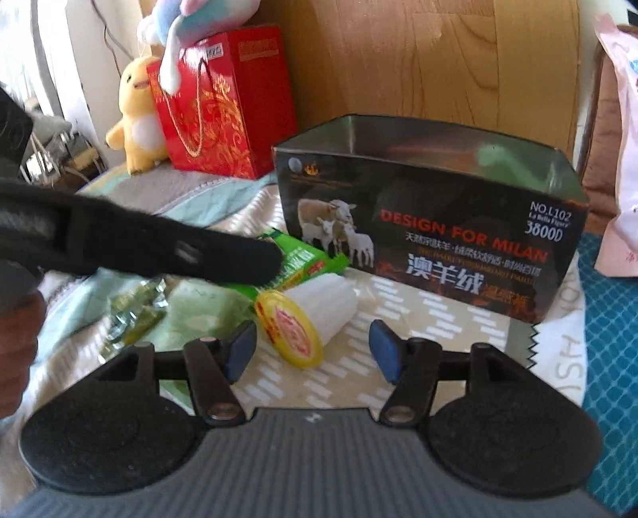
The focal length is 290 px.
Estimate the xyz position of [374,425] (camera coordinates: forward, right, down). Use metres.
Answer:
(0.053, 0.013, 0.035)

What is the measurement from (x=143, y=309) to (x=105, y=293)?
79mm

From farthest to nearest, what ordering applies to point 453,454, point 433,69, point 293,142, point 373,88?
point 373,88 → point 433,69 → point 293,142 → point 453,454

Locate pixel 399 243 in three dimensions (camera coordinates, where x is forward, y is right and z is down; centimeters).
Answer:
(17.4, 5.4, -0.7)

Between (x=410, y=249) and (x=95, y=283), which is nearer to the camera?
(x=410, y=249)

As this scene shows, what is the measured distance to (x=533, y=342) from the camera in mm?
131

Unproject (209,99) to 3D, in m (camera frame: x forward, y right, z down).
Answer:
(0.322, -0.127, -0.196)

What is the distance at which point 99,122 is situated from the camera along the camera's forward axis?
1.856 feet

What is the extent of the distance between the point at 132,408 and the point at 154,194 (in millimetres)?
392

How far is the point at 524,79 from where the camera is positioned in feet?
0.64

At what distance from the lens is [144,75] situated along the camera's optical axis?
363mm

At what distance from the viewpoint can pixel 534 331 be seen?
137mm

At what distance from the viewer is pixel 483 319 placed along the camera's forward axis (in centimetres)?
15.4

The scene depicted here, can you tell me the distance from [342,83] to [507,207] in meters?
0.28

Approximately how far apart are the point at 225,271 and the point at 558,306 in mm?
208

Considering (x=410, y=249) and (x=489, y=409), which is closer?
(x=489, y=409)

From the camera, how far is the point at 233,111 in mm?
316

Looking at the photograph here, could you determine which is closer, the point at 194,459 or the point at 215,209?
the point at 194,459

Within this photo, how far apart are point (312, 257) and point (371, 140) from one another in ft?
0.46

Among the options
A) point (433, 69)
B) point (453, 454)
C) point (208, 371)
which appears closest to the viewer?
point (453, 454)

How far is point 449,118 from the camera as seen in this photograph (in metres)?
0.28

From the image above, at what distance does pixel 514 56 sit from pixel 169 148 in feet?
1.64

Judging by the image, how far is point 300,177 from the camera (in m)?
0.19
